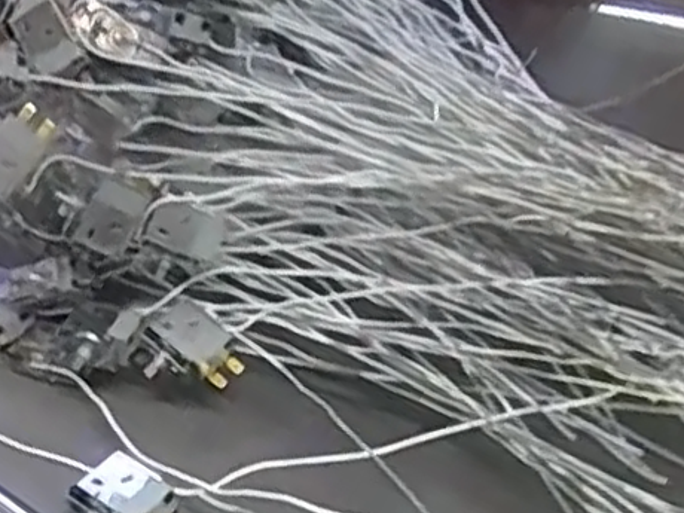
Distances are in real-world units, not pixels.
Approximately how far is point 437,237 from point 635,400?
0.167 metres

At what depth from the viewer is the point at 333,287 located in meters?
0.624

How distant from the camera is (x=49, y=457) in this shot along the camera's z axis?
525 millimetres

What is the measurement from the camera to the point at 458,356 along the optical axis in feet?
1.807

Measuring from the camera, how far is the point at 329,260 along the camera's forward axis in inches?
24.95

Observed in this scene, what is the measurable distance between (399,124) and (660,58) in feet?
5.783

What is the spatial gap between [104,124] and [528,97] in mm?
287

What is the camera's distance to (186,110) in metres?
0.648

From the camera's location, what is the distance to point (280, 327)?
0.595 meters

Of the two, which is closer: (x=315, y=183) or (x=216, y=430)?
(x=216, y=430)

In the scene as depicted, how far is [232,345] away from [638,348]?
237 millimetres

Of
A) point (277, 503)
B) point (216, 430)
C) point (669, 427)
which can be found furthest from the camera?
point (216, 430)

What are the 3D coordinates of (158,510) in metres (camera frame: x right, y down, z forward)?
(-0.090, 0.126, 0.463)

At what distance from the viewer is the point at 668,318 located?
0.584m

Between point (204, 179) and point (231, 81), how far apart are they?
0.291 feet

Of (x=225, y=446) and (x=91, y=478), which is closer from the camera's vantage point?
(x=91, y=478)

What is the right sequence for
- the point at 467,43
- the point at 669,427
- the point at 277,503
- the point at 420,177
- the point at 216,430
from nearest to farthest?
the point at 277,503, the point at 669,427, the point at 216,430, the point at 420,177, the point at 467,43

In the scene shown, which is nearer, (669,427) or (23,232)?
(669,427)

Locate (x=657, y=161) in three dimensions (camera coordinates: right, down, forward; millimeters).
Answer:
(193, -57, 628)

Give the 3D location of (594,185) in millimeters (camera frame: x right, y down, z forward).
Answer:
(150, -41, 606)

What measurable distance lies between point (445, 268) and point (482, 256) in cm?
2.4

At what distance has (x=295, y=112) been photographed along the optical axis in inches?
25.66

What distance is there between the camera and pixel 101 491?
1.570ft
